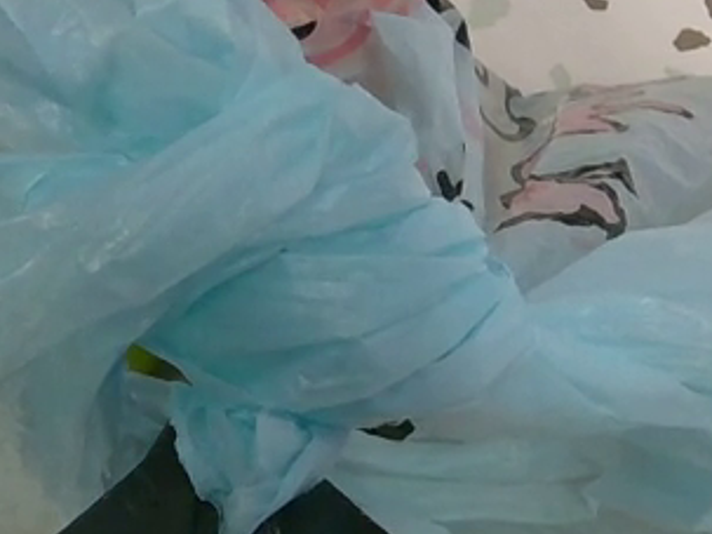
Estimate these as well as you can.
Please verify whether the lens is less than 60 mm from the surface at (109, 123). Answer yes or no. No.
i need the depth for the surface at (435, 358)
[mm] 97 mm.
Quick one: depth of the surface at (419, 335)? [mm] 95 mm.
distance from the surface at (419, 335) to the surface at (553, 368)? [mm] 22 mm.
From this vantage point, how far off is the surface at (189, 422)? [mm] 97 mm.
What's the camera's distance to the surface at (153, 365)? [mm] 102 mm.
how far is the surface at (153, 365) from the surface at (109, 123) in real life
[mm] 29 mm.
